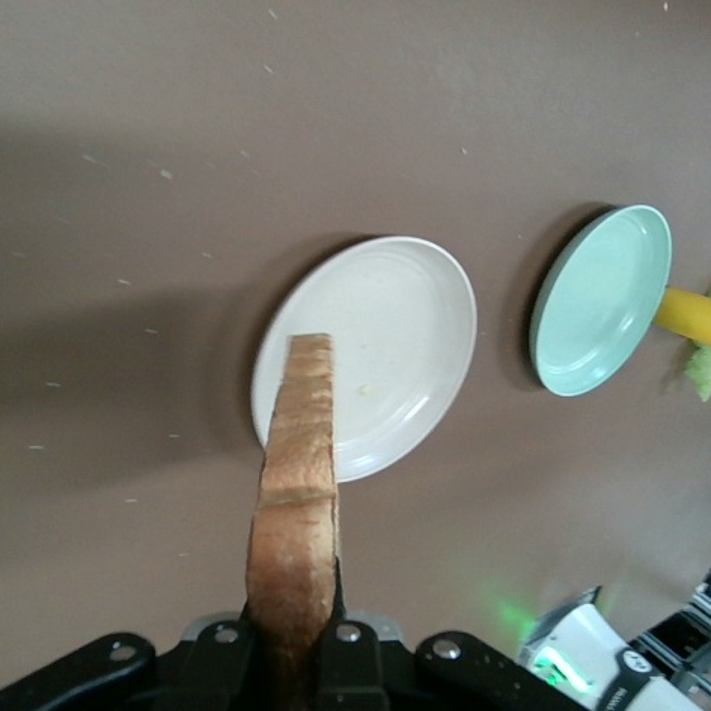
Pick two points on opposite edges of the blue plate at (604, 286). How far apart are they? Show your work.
Physical size ≈ 19.7 cm
Edge pixels: (546, 386), (653, 208)
Apparent size = sqrt((653 - 546)^2 + (386 - 208)^2) = 208 px
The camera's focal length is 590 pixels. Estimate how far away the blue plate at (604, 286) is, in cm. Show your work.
Distance = focal length * physical size / apparent size = 590 * 19.7 / 208 = 55.9 cm
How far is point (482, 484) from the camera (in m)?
0.644
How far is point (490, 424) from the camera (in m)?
0.600
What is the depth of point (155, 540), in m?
0.424
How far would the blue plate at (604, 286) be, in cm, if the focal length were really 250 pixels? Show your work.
Distance = focal length * physical size / apparent size = 250 * 19.7 / 208 = 23.7 cm
